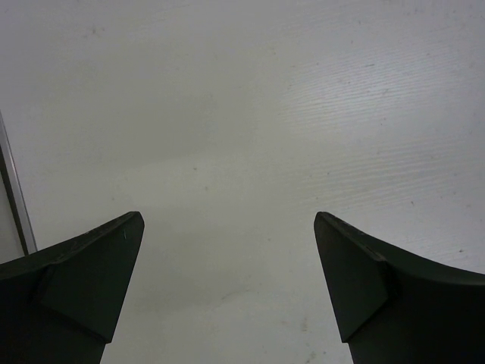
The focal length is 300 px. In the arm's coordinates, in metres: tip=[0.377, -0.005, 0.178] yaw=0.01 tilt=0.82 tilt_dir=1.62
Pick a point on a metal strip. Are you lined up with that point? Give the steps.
Metal strip: pixel (14, 193)
Going straight down, the gripper lands at: (239, 192)
Gap right in the picture ≈ -0.256 m
Gap up in the picture ≈ -0.001 m
Picture right, in the arm's axes = (cos(yaw), sin(yaw)) = (cos(0.01), sin(0.01)) = (1.000, 0.010)
Picture up, in the arm's axes = (-sin(yaw), cos(yaw)) = (-0.010, 1.000)
Move = gap right × picture right + gap up × picture up = -0.256 × (1.000, 0.010) + (-0.001) × (-0.010, 1.000) = (-0.256, -0.004) m
Target = tip + move = (0.377, -0.005) + (-0.256, -0.004) = (0.121, -0.009) m
Distance to move = √((-0.256)² + (-0.004)²) = 0.256 m
Lined up (within 0.02 m)? 0.256 ≥ 0.02, so no
